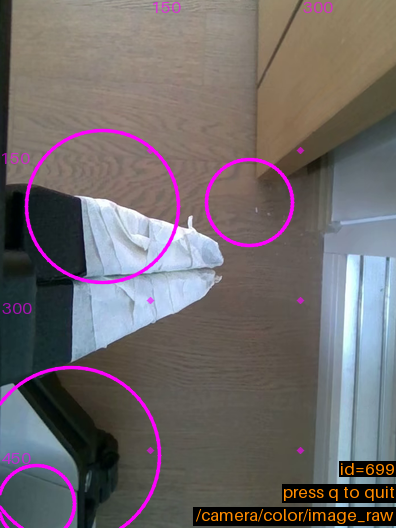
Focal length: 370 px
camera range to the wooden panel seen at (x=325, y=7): 31.3 centimeters
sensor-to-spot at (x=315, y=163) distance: 62.1 centimeters
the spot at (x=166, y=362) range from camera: 66.6 centimeters
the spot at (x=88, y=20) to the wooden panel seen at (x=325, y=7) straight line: 48.1 centimeters
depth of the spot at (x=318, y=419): 67.5 centimeters
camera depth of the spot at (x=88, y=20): 61.3 centimeters
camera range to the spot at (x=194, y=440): 67.7 centimeters
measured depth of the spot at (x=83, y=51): 61.6 centimeters
